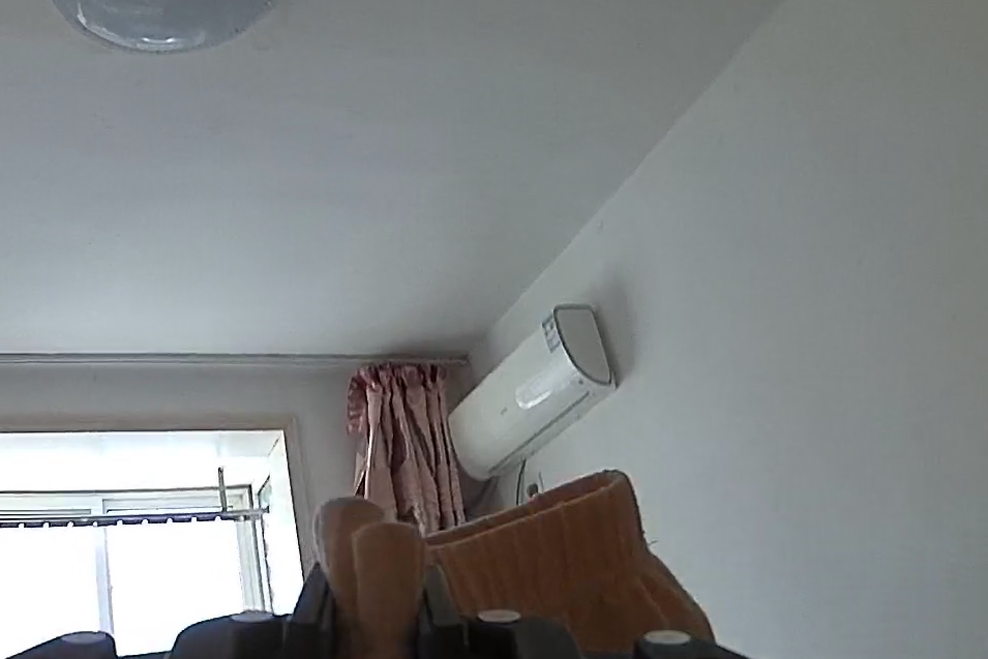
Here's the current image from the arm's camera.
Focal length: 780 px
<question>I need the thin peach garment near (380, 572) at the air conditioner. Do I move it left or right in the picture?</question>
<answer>right</answer>
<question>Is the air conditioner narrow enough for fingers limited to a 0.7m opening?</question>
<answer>Yes.</answer>
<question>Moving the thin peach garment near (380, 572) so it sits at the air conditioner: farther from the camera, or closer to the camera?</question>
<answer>farther</answer>
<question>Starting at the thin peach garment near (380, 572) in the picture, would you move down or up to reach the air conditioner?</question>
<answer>up</answer>
